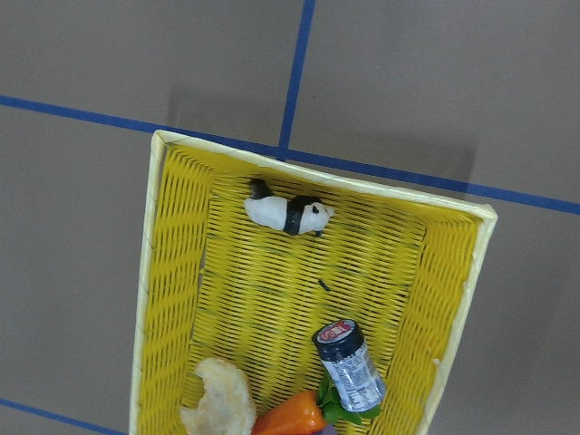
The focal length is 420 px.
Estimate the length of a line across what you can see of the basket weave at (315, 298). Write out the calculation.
True size ≈ 29.2 cm
Edges: (139, 282), (466, 313)
Apparent size = √((466 − 139)² + (313 − 282)²) = 328 px
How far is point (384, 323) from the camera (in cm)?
43.2
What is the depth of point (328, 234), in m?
0.418
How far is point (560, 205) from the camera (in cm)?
38.7
